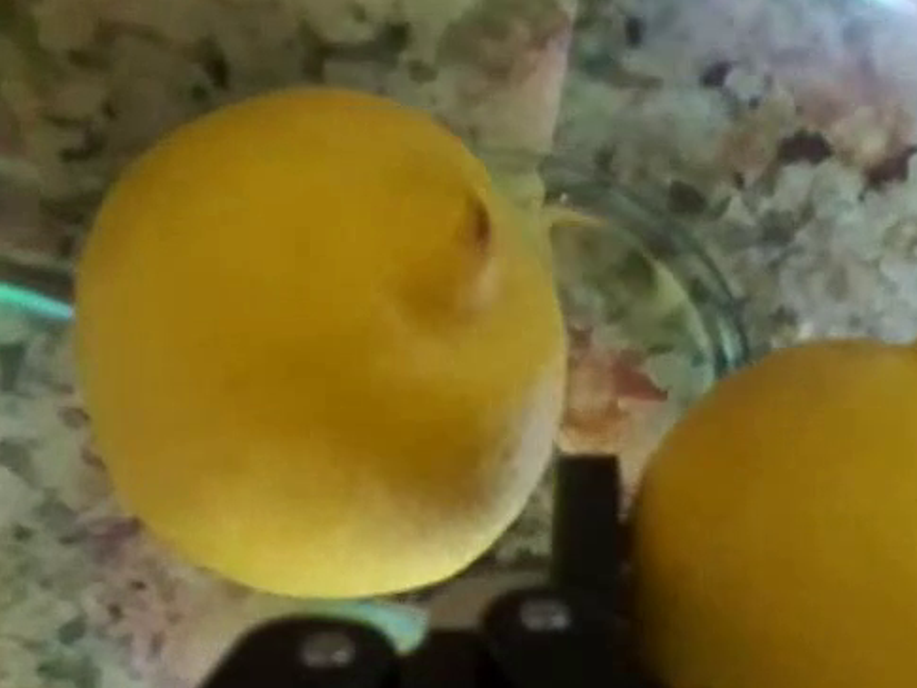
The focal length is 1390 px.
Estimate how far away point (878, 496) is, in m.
0.137
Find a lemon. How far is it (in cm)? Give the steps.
Location: (318, 293)
Opposite edges: (76, 343), (562, 343)
Apparent size = 562 − 76 = 486 px
Physical size ≈ 6.0 cm
Distance from the camera = focal length × physical size / apparent size = 1390 × 6.0 / 486 = 17.2 cm
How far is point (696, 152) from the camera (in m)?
0.207
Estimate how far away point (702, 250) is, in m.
0.216
